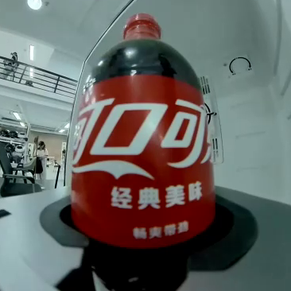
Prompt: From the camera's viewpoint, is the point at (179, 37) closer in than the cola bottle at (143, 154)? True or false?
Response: False.

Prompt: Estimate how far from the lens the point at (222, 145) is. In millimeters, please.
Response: Approximately 227 mm.

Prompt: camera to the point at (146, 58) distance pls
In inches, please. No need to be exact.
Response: Approximately 2 in.

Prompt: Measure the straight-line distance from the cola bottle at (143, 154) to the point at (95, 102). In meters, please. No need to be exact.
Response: 0.04 m

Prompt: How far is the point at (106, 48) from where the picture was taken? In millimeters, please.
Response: Its depth is about 211 mm.

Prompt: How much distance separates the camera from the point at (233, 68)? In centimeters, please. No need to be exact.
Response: It's roughly 19 cm from the lens.

